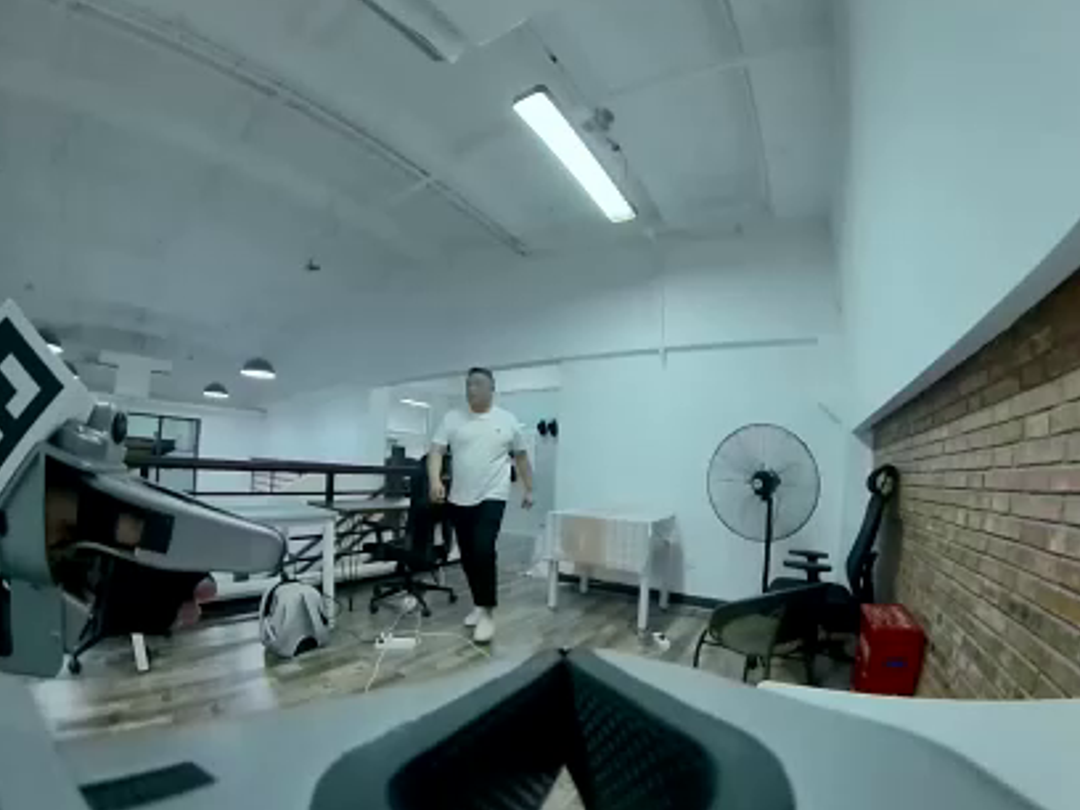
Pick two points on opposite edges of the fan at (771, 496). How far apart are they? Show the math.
True size ≈ 70.7 cm
Opposite edges: (726, 525), (816, 468)
Size in pixels = √((816 - 726)² + (525 - 468)²) = 107 px
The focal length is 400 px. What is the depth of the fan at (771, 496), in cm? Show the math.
Distance = focal length × true size / size in pixels = 400 × 70.7 / 107 = 264.3 cm
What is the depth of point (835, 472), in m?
2.45
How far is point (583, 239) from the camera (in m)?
3.54
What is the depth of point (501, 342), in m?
3.88
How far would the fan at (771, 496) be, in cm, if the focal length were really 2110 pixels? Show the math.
Distance = focal length × true size / size in pixels = 2110 × 70.7 / 107 = 1394.2 cm
